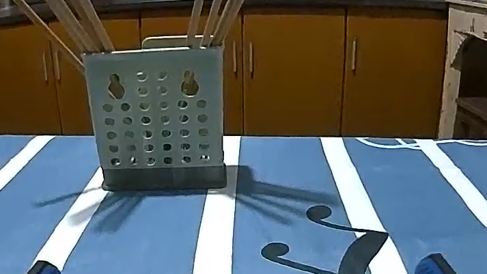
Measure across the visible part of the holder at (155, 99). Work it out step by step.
Actual size ≈ 12.9 cm
Edge pixels: (92, 116), (223, 112)
Size in the image = √((223 − 92)² + (116 − 112)²) = 131 px
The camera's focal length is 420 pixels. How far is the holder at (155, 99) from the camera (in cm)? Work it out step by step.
Distance = focal length × actual size ÷ size in the image = 420 × 12.9 ÷ 131 = 41.4 cm
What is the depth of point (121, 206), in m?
0.393
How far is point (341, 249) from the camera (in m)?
0.327
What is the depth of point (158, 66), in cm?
37.5
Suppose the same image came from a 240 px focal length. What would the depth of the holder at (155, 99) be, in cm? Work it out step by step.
Distance = focal length × actual size ÷ size in the image = 240 × 12.9 ÷ 131 = 23.6 cm
